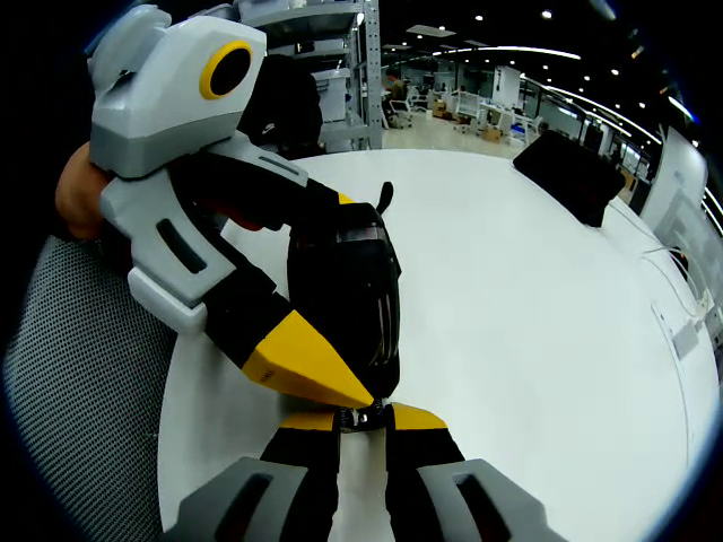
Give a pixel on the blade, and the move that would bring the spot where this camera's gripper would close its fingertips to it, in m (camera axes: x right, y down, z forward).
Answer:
(367, 417), offset (-0.002, 0.007, -0.013)

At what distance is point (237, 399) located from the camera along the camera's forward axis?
5.16 inches

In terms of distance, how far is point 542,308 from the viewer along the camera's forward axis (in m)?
0.162

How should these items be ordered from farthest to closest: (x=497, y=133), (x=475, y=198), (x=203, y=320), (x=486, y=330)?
(x=497, y=133) → (x=475, y=198) → (x=486, y=330) → (x=203, y=320)

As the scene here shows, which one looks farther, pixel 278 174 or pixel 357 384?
pixel 278 174

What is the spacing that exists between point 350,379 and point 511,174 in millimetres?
464

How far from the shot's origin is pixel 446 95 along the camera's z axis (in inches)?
123.73

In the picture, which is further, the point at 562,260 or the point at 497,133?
the point at 497,133

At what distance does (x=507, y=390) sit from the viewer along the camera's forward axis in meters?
0.124

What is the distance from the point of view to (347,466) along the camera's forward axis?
0.344ft

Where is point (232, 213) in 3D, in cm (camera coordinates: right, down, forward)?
(-8.2, -4.5, 12.9)

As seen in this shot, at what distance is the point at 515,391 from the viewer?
12.2cm

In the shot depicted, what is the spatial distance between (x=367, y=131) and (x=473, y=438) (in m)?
1.132

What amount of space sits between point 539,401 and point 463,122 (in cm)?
442.1

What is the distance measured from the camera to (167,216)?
0.064 meters

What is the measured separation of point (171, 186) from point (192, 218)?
0.022 meters

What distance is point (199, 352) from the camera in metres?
0.154

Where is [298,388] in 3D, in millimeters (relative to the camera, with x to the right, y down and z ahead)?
(-23, 37, 78)
